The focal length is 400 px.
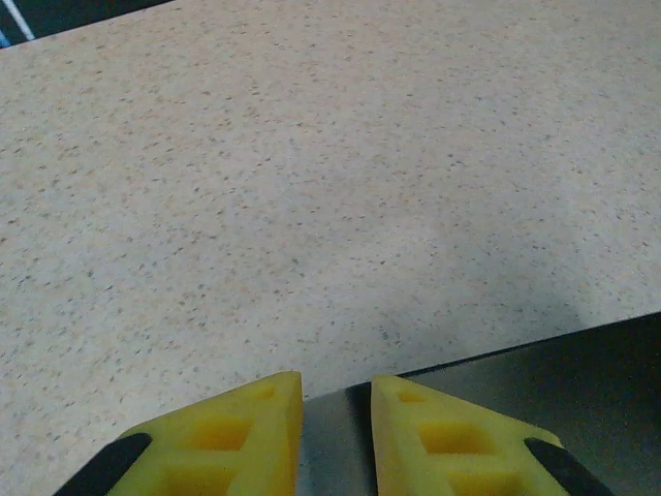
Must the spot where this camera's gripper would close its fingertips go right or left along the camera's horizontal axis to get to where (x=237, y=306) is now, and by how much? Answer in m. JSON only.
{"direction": "left", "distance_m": 0.065}

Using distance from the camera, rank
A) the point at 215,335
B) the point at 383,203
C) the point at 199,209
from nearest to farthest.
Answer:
the point at 215,335 < the point at 199,209 < the point at 383,203

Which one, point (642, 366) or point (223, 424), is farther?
point (642, 366)

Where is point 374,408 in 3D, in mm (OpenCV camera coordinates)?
(9, 35, 86)

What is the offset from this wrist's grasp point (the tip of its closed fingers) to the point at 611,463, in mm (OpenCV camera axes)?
(80, 28, 22)

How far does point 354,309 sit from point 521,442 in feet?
0.75

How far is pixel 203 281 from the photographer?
0.28 meters

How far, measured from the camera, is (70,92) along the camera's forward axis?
0.31m

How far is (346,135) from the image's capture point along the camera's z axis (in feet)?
1.12

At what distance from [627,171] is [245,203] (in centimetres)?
36.3

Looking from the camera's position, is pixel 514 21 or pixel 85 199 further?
pixel 514 21

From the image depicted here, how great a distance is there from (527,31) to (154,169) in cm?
40.9

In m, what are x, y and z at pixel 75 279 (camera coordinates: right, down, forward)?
(-0.169, 0.021, 0.264)

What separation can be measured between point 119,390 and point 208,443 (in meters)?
0.21

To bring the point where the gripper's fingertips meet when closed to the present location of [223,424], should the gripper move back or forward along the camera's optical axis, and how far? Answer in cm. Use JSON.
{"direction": "back", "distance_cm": 2.3}

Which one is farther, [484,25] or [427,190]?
[484,25]

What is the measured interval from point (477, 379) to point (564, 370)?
29mm

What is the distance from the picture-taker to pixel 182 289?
0.27 m

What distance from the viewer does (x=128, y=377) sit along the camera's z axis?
0.819 feet

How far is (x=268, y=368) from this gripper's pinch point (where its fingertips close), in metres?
0.18

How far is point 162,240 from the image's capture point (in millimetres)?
283

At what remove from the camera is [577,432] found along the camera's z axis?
115mm

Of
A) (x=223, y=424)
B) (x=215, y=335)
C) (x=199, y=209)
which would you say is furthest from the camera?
(x=199, y=209)

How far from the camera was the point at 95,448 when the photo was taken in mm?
234

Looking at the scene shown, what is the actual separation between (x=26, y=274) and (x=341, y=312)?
0.21 metres

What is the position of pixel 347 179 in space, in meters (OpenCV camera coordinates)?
(0.014, -0.055, 0.327)

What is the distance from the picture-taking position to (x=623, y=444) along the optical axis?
11.7 cm
